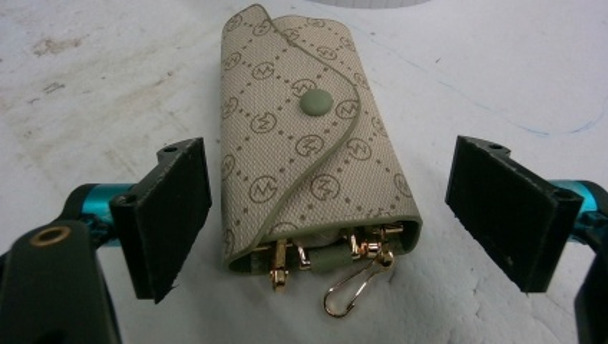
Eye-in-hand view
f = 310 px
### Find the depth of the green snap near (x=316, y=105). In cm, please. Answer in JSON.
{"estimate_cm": 9.5}

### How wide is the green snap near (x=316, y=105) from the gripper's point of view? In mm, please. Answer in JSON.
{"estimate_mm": 10}

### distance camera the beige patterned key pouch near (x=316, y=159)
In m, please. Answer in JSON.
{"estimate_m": 0.087}

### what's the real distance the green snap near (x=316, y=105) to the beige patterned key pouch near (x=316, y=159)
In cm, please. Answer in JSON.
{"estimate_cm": 1.9}

